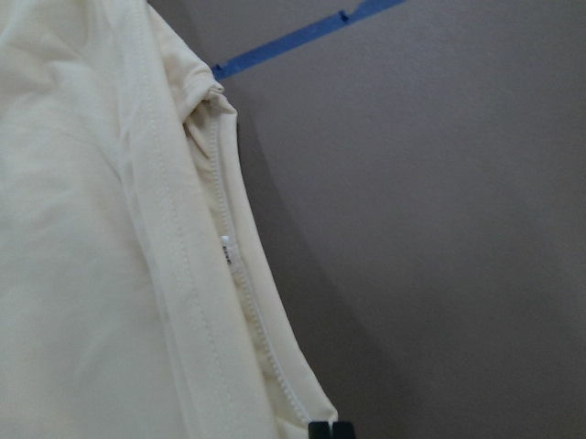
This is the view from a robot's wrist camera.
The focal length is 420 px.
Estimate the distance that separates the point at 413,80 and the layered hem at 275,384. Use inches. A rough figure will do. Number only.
7
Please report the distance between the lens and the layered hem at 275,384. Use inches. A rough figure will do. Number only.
7
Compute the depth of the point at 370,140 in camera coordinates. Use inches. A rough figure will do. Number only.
9
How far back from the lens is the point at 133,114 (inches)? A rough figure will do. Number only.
9
